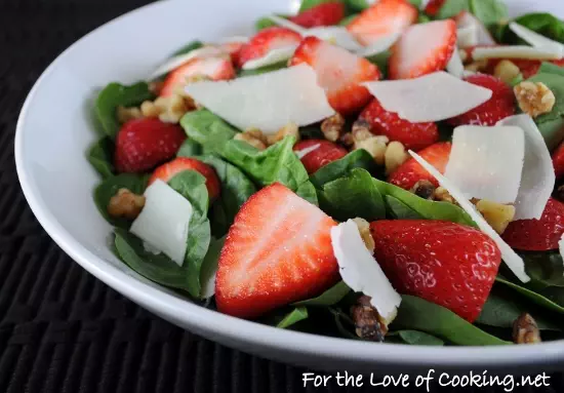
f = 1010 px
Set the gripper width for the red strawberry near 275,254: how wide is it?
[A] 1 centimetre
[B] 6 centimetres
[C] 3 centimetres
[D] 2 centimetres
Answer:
C
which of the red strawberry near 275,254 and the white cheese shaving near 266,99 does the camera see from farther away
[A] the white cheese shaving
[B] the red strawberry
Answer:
A
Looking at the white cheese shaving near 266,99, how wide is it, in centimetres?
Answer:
2 centimetres
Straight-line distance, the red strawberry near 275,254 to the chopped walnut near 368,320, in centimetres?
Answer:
3 centimetres
